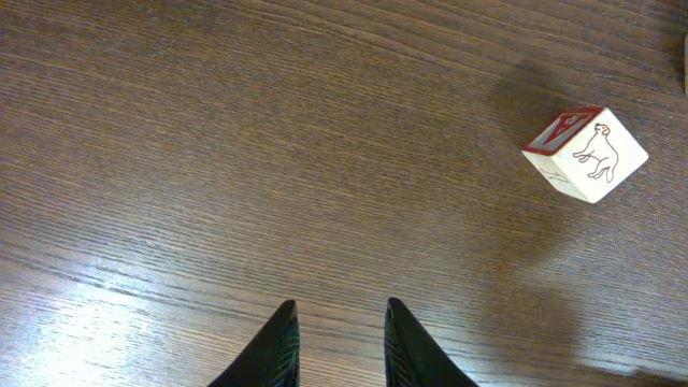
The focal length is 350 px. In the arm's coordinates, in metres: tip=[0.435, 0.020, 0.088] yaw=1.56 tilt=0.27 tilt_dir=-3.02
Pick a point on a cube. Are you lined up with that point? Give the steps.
Cube: at (586, 154)
Going straight down, the gripper lands at: (349, 223)
Offset right in the picture ~ 0.102 m
Offset up in the picture ~ 0.041 m
Picture right, in the arm's axes = (cos(yaw), sin(yaw)) = (cos(1.56), sin(1.56)) = (0.011, 1.000)
Picture up, in the arm's axes = (-sin(yaw), cos(yaw)) = (-1.000, 0.011)
Move = offset right * picture right + offset up * picture up = 0.102 * (0.011, 1.000) + 0.041 * (-1.000, 0.011) = (-0.040, 0.102) m
Target = tip + move = (0.435, 0.020) + (-0.040, 0.102) = (0.395, 0.122) m
Distance to move = sqrt((-0.040)**2 + 0.102**2) = 0.110 m
Lined up (within 0.02 m)? 0.110 >= 0.02, so no
